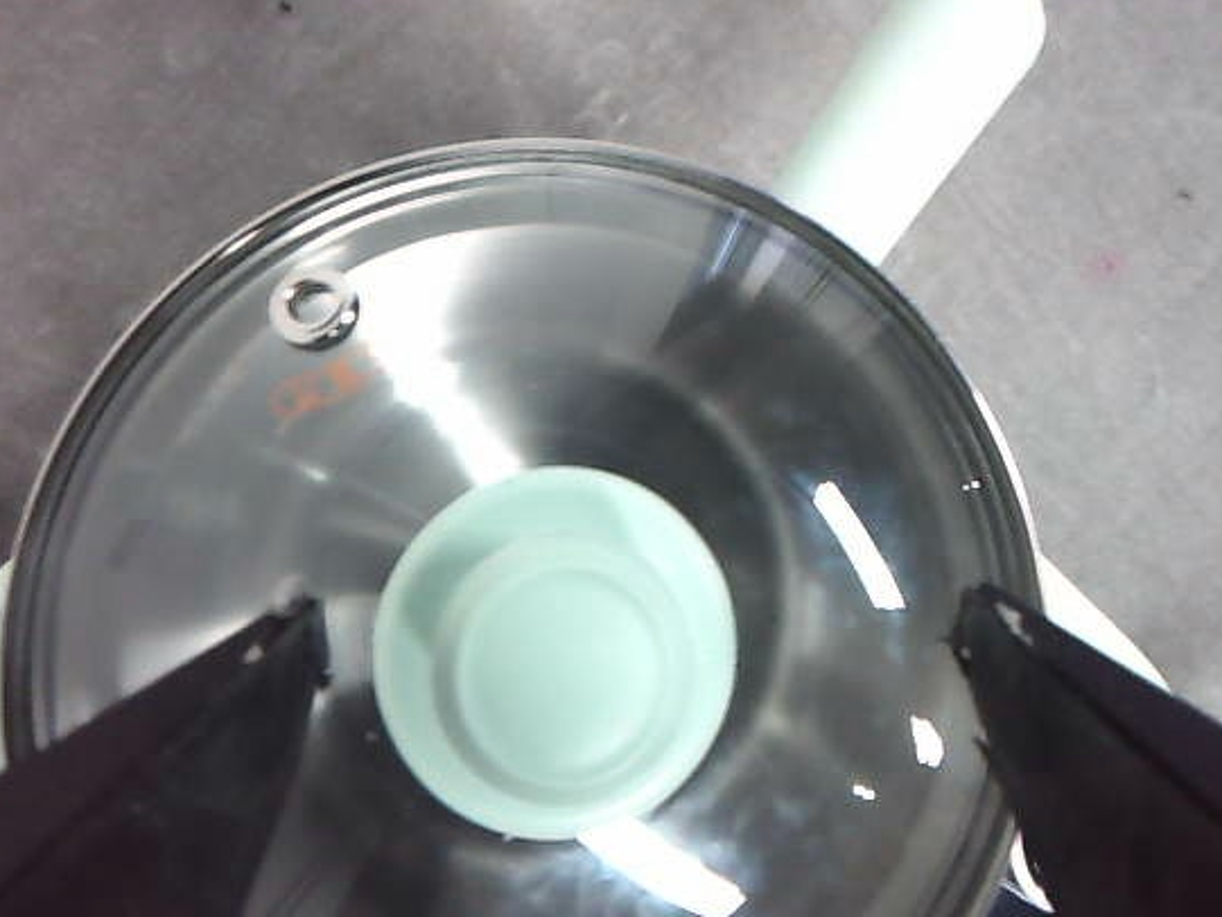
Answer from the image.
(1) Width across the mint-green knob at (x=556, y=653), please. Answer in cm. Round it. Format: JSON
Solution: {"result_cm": 5}
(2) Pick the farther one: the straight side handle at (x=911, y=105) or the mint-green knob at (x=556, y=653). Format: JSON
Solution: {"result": "straight side handle"}
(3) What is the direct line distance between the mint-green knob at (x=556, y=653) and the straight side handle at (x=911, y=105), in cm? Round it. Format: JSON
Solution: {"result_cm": 14}
